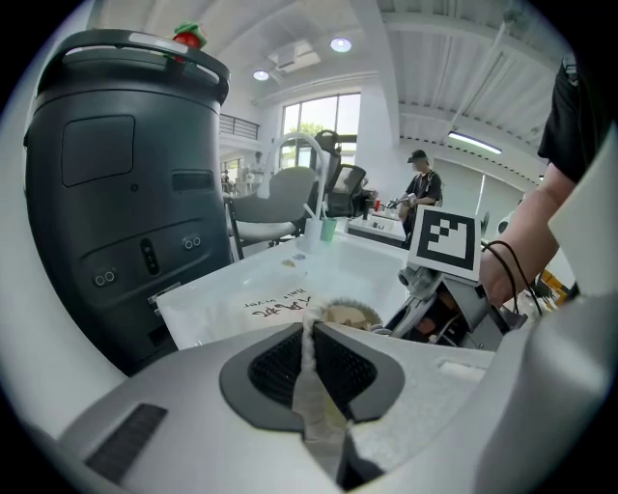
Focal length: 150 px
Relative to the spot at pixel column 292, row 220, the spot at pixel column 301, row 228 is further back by 25.5 cm.
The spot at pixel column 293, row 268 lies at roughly 41.7 cm from the camera.
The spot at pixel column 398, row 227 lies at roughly 116.1 cm from the camera.
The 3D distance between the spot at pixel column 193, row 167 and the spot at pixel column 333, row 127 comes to 608.6 cm.
